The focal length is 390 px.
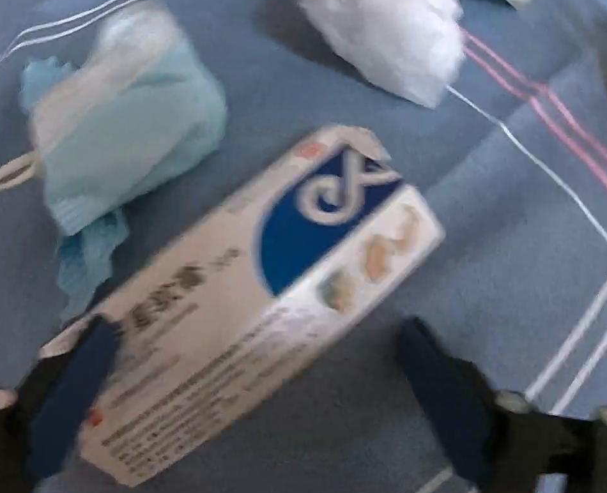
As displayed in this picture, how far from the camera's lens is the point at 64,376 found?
7.2 cm

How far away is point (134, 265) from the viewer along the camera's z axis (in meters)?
0.130

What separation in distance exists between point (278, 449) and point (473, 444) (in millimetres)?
60

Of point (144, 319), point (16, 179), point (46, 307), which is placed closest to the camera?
point (144, 319)

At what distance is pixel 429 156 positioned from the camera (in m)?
0.146

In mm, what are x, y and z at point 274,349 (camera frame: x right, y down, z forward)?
(-8, 29, 108)

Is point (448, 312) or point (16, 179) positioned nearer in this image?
point (448, 312)

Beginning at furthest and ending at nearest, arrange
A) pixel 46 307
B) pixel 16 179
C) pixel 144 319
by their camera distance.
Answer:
pixel 16 179 > pixel 46 307 > pixel 144 319

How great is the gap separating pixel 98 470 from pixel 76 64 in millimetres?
199

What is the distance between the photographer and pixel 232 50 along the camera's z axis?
17.1 cm

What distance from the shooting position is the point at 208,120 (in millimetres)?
131

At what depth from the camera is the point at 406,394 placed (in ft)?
0.373

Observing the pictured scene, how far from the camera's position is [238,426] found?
110 mm

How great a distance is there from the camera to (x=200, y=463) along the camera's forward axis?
105 mm

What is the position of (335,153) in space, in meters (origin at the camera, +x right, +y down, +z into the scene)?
(0.010, -0.029, 0.122)

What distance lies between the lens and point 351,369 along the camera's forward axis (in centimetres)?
11.7

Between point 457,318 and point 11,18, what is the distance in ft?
1.156

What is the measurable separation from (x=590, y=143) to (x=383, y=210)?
128 mm

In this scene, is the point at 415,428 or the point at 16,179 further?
the point at 16,179

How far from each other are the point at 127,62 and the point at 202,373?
0.100 metres

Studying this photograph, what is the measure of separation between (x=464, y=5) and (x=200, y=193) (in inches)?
7.50

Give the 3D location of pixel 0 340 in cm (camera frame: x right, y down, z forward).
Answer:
(-11.6, 4.0, 11.6)
